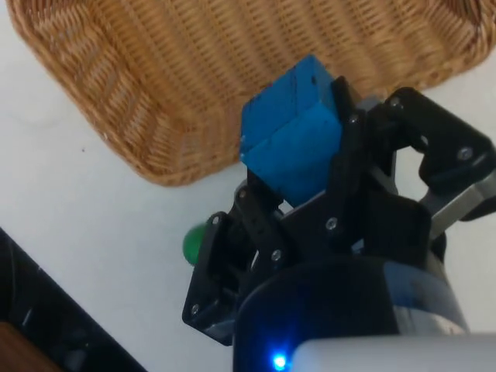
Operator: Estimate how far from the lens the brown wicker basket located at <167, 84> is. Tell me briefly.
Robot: Estimated at 399 mm.
